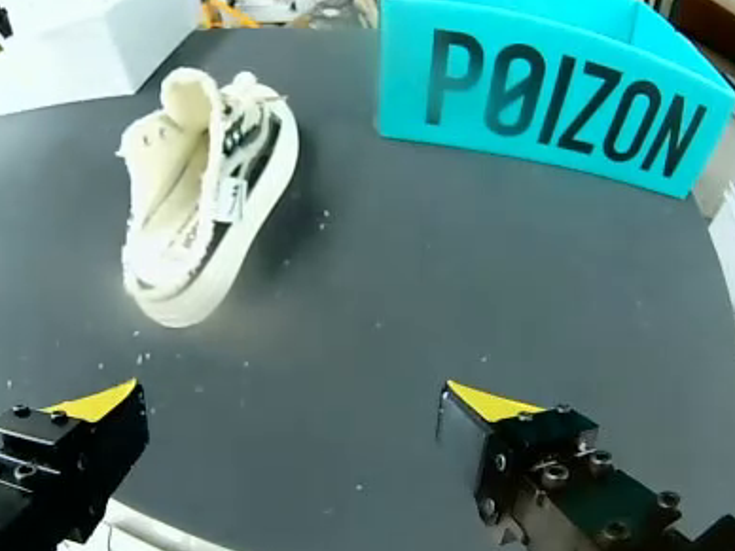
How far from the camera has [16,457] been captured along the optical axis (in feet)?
0.172

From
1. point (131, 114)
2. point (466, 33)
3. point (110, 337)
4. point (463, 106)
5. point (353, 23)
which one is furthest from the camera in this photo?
point (353, 23)

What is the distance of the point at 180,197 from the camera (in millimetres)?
295

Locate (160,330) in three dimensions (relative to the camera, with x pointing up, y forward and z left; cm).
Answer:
(-4.4, 27.4, 15.6)

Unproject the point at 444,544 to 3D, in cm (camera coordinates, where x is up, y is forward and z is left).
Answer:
(-16.7, 20.7, -5.6)

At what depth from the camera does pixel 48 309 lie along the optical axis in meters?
0.273

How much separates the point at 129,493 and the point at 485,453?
244mm

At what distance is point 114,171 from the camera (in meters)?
0.371

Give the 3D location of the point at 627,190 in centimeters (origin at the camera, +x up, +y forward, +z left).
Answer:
(8.8, 37.8, -30.2)

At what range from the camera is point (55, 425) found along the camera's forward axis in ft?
0.203

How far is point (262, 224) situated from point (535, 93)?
0.281m

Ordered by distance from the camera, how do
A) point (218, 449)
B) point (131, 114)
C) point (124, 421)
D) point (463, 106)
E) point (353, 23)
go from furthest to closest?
1. point (353, 23)
2. point (131, 114)
3. point (463, 106)
4. point (218, 449)
5. point (124, 421)

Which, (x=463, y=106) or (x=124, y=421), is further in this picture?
(x=463, y=106)

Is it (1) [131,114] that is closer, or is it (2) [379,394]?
(2) [379,394]

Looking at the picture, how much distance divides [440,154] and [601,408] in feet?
0.917

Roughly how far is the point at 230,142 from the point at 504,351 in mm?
258

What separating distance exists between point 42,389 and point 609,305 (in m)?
0.476

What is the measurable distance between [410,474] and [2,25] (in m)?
0.711

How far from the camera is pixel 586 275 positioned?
31.7 centimetres

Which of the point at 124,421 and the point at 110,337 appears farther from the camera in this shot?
the point at 110,337

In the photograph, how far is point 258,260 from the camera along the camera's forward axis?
0.312 metres

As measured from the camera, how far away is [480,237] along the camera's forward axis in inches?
13.13

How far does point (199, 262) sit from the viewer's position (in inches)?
10.04
